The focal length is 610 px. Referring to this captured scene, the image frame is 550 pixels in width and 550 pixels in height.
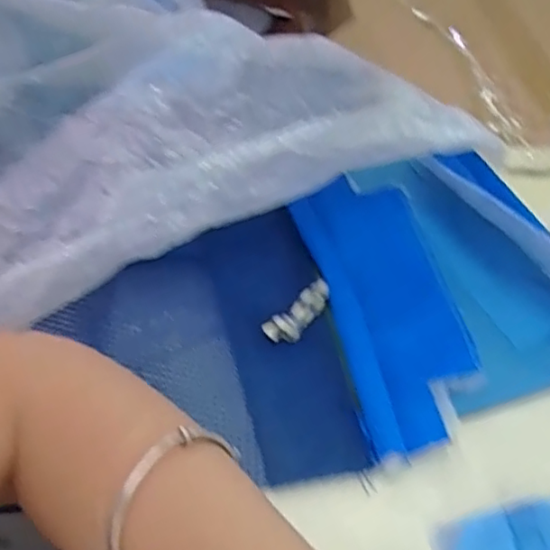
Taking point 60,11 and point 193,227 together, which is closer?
point 193,227

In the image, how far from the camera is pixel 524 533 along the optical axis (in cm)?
27.1

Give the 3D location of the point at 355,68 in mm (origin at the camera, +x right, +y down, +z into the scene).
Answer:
(62, -158, 467)

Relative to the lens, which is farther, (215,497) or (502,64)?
(502,64)

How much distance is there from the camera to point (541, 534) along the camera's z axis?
0.269m

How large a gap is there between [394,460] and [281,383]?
2.83 inches

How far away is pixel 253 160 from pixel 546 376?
0.701 ft

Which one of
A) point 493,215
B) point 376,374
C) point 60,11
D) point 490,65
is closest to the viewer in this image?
point 376,374

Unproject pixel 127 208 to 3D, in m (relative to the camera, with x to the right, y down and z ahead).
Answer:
(-0.084, -0.038, 0.350)

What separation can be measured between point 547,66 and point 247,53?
0.601m

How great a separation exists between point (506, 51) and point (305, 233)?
0.667m

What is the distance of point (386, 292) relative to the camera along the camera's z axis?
37.5cm

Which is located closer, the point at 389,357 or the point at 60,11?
the point at 389,357

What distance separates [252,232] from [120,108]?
0.153 m

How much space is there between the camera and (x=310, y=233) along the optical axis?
15.17 inches

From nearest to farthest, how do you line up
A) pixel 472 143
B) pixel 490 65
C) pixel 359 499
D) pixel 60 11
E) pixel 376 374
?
pixel 359 499
pixel 376 374
pixel 472 143
pixel 60 11
pixel 490 65

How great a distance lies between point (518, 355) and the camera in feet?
1.187

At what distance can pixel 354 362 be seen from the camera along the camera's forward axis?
1.144 ft

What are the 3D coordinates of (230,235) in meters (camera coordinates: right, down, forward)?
(-0.026, -0.023, 0.363)

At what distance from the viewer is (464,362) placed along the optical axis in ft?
1.151

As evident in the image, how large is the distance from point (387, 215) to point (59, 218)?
0.700ft

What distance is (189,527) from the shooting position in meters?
0.236

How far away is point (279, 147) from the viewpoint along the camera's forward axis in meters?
0.356
